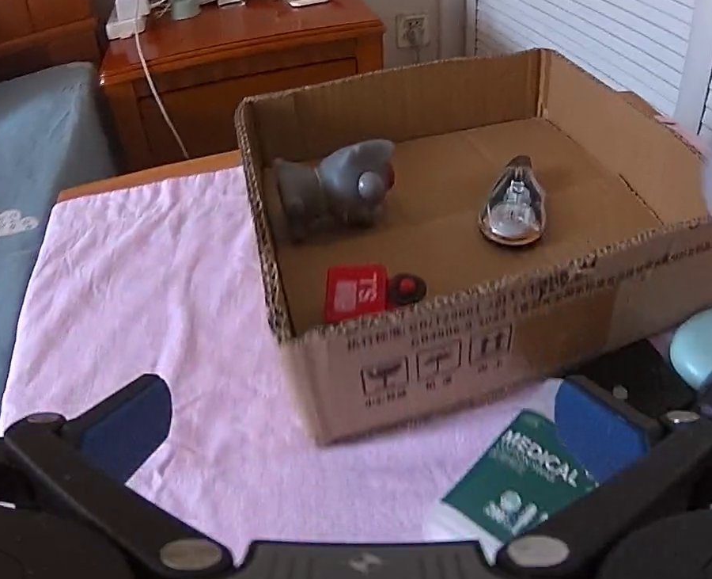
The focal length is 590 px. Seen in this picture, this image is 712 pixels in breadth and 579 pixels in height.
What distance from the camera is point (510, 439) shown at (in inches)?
8.76

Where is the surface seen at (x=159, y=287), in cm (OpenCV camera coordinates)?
(-12.5, 0.0, 36.4)

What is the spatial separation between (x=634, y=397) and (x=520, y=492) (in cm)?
9.9

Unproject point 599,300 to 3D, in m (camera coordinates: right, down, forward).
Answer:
(0.111, 0.006, 0.256)

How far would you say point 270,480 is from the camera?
262 mm

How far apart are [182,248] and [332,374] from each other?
0.197 metres

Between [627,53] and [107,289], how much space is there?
821 millimetres

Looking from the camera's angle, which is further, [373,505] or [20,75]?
[20,75]

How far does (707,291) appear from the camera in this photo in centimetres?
28.3

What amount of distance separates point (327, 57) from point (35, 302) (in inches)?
27.86

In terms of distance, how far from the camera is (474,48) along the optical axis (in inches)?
52.35

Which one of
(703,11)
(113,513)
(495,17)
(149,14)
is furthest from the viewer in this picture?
(495,17)

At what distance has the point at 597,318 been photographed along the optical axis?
0.264m

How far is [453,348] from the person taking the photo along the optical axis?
24.7 centimetres

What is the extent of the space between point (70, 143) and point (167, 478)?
2.048 feet

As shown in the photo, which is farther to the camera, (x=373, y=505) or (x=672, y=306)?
(x=672, y=306)

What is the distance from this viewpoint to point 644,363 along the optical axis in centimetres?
27.9

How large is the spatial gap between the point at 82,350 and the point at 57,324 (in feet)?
0.114

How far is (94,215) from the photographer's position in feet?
1.406

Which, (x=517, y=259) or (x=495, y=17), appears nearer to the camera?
(x=517, y=259)

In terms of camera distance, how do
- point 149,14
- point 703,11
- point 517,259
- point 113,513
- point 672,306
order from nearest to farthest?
point 113,513 → point 672,306 → point 517,259 → point 703,11 → point 149,14

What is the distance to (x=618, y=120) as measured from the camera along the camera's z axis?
1.190 ft

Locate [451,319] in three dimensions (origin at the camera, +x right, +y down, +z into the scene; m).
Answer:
(0.038, 0.012, 0.234)
